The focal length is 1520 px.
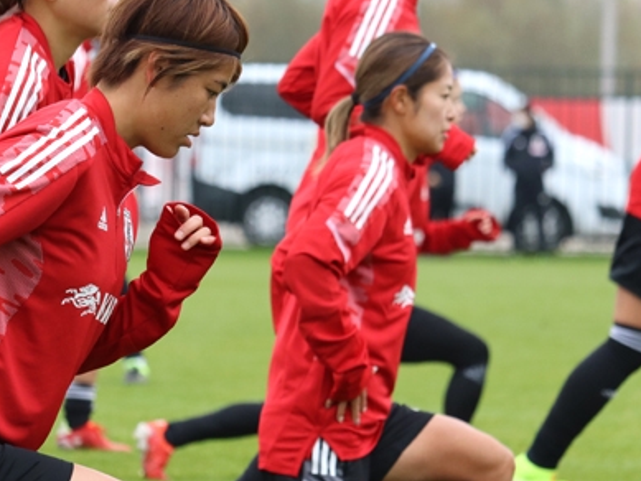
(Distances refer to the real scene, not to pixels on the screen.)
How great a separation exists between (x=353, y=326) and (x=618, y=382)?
2206mm

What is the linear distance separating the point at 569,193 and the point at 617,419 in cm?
1234

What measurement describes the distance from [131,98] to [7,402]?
62 cm

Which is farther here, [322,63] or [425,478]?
[322,63]

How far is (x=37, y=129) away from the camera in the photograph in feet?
9.11

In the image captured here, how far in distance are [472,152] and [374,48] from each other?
0.94 meters

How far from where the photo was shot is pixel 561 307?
13.5 meters

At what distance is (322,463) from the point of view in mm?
3876

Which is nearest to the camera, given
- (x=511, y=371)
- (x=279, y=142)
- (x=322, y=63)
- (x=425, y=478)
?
(x=425, y=478)

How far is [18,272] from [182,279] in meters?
0.46

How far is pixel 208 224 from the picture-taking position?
322 cm

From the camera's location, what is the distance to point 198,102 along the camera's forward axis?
2956mm

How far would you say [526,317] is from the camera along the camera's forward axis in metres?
12.7

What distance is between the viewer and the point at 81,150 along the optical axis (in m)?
2.80

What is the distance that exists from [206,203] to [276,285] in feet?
52.4

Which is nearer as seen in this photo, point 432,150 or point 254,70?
point 432,150

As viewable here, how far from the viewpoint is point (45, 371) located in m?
2.87

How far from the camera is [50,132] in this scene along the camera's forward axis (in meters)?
2.77

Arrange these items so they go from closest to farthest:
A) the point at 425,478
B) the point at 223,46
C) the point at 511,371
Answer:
the point at 223,46 → the point at 425,478 → the point at 511,371

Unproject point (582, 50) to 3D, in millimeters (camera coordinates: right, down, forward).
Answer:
(8202, -5959, 47533)

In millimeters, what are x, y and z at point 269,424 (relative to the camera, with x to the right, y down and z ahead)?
(-132, 477, 3959)

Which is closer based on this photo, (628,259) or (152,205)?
(628,259)

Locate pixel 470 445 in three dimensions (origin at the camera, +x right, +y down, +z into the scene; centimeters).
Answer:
(40, 54, 404)
